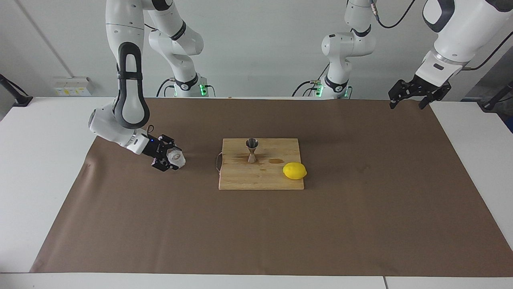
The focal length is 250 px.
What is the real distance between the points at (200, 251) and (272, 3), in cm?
139.8
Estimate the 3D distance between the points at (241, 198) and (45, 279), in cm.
66.0
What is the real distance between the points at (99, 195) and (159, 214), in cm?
25.5
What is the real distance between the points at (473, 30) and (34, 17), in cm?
213.5
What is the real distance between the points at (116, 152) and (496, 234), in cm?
148.6
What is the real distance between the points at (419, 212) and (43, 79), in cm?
254.6
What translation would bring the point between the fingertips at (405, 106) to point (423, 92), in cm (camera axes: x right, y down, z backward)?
0.3, -2.9, 7.5
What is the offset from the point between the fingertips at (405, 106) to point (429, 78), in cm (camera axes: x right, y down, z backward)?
-5.9, -3.7, 19.0
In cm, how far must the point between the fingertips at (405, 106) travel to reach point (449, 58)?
21.9
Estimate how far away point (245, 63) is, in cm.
181.8
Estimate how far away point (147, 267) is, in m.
0.790
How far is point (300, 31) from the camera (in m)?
1.622
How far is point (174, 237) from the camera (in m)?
0.846
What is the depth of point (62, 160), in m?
1.023
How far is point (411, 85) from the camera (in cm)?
67.5
